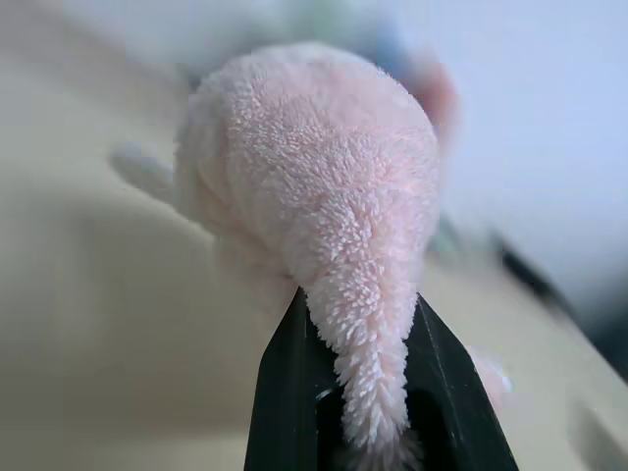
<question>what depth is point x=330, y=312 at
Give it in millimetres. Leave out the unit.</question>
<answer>62</answer>
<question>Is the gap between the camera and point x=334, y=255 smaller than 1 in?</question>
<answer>no</answer>
